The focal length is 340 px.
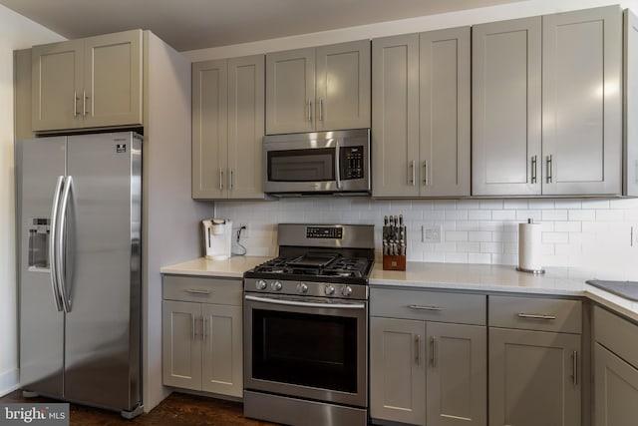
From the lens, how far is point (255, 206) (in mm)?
2912

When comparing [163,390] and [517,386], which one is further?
[163,390]

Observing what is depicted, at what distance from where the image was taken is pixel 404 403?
6.34 ft

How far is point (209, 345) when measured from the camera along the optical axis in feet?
7.36

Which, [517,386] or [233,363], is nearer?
[517,386]

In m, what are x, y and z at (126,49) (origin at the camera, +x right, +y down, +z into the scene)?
(-1.25, -1.06, 2.19)

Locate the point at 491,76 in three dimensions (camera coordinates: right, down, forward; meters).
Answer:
(1.07, -0.84, 2.08)

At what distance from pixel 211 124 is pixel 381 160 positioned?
134 centimetres

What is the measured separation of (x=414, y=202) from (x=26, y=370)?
295 cm

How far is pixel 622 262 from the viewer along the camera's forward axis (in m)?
2.17

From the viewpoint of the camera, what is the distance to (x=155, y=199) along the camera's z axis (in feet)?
7.29

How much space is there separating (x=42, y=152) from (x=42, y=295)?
951 millimetres

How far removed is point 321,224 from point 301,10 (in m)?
1.56

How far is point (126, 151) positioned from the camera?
2.09m

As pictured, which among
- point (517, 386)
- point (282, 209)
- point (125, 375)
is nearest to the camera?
point (517, 386)

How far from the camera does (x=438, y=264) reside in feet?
7.91

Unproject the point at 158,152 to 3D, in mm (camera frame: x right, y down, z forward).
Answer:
(-1076, -407, 2256)

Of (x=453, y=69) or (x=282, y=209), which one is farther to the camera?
(x=282, y=209)

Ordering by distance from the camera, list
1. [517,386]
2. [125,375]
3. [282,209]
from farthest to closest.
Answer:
[282,209], [125,375], [517,386]

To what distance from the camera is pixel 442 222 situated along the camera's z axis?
249 cm

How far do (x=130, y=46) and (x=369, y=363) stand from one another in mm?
2485

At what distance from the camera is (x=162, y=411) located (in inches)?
86.7

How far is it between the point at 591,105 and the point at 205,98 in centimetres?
255
